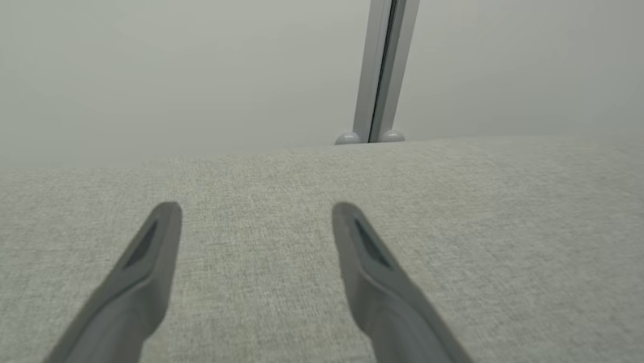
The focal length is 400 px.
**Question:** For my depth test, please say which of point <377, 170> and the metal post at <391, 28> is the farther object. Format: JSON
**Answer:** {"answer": "metal post at <391, 28>"}

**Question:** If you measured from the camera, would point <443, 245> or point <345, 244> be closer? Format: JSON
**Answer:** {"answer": "point <345, 244>"}

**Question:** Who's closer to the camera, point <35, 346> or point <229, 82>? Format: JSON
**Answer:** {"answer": "point <35, 346>"}

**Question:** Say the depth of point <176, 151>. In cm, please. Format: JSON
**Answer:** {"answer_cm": 55.4}

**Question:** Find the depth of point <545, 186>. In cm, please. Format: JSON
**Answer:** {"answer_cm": 25.3}

